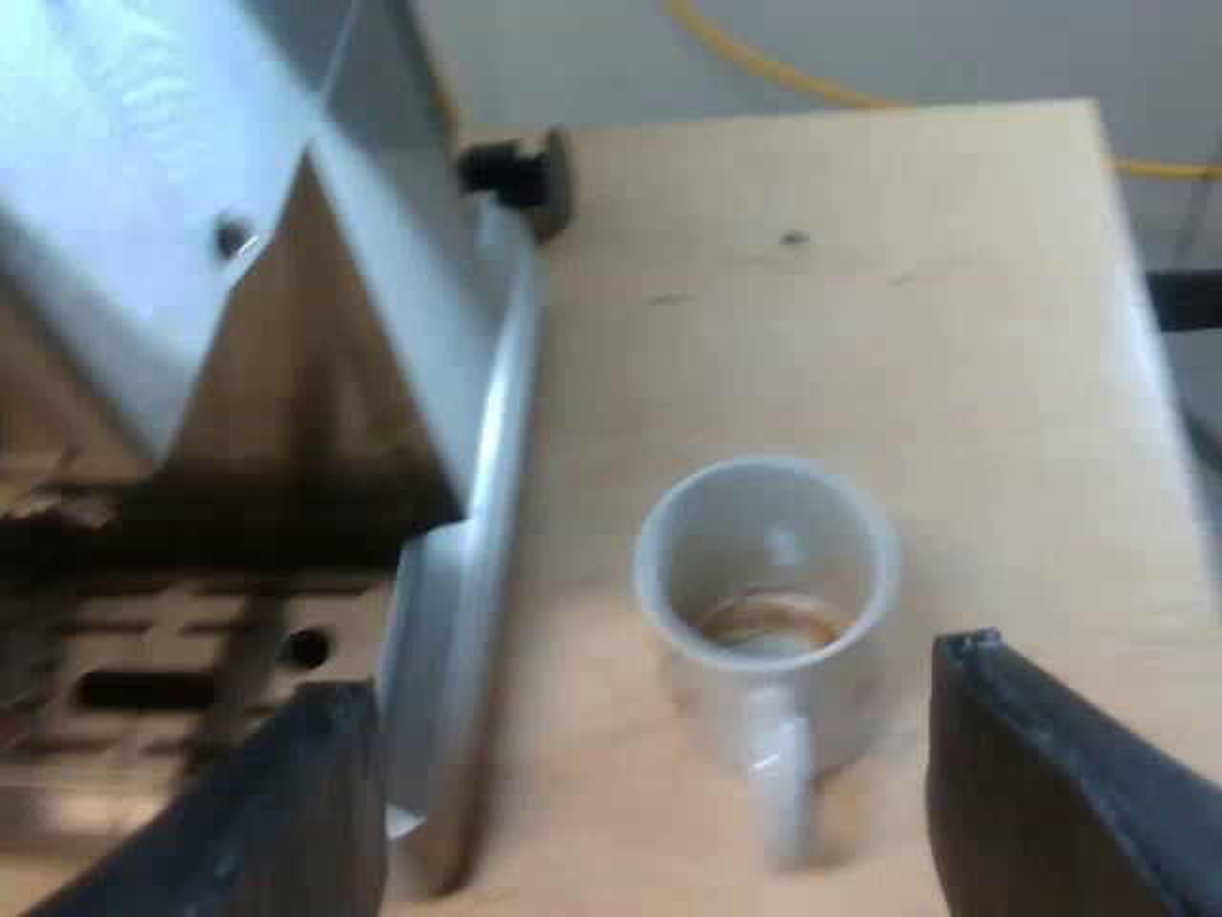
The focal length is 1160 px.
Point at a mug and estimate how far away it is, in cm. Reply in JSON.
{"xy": [770, 543], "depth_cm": 42.8}
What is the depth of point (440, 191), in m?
0.44
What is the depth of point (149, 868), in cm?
7.8
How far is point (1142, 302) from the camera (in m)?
0.54
